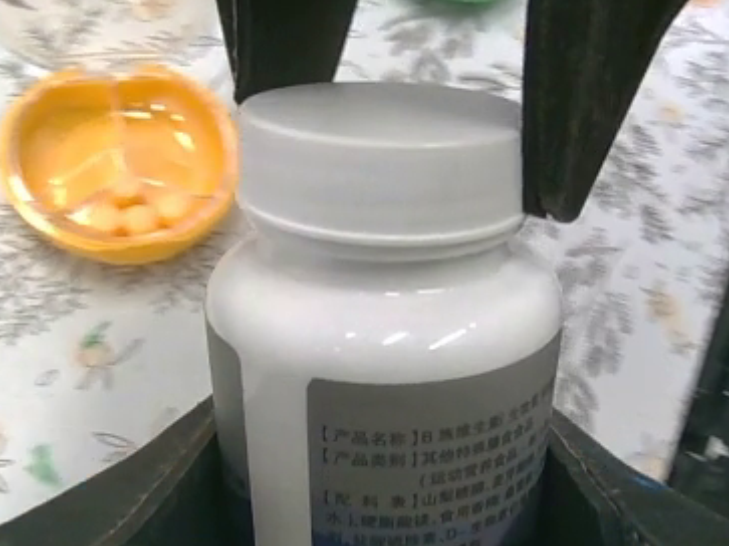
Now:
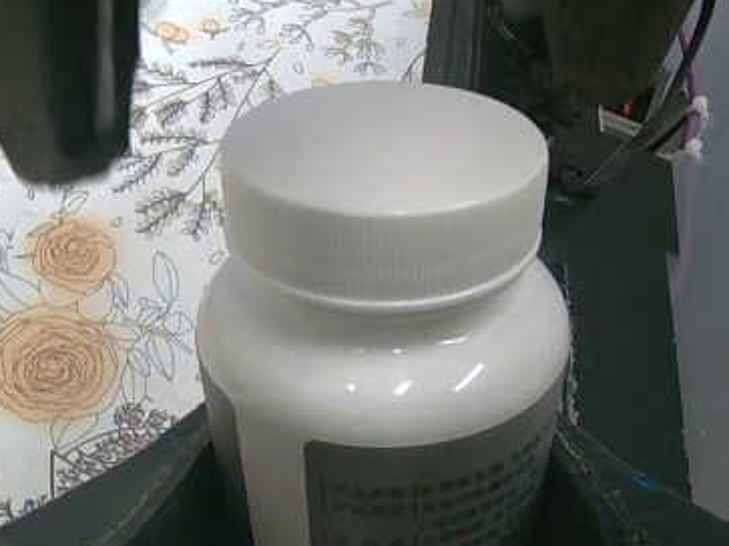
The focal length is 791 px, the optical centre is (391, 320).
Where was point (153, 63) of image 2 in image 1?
[512, 66]
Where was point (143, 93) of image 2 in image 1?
[499, 93]
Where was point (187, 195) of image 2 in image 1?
hidden
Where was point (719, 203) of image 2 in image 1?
out of view
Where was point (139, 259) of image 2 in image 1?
hidden
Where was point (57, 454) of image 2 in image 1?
hidden
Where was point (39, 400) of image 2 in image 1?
hidden
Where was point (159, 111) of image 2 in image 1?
hidden
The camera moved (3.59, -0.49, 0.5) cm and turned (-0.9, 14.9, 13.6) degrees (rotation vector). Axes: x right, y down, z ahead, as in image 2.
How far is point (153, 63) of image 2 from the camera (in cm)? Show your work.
In image 1: (512, 66)
Lens distortion: small
Corrected for the turn = (512, 66) rotated by (0.9, -14.9, -13.6) degrees = (242, 54)
Shift in x = 242 - 153 = 89 px
Pixels from centre = 242 - 391 = -149 px
Depth = (focal length · move right - pixels from centre · move ahead) / shift = (791 · 3.59 - (-149) · 0.5) / 89 = (2839.69 - (-74.5)) / 89 = 2914.19 / 89 = 32.7 cm
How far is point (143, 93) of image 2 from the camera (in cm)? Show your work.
In image 1: (499, 93)
Lens distortion: small
Corrected for the turn = (499, 93) rotated by (0.9, -14.9, -13.6) degrees = (235, 83)
Shift in x = 235 - 143 = 92 px
Pixels from centre = 235 - 391 = -156 px
Depth = (focal length · move right - pixels from centre · move ahead) / shift = (791 · 3.59 - (-156) · 0.5) / 92 = (2839.69 - (-78)) / 92 = 2917.69 / 92 = 31.7 cm
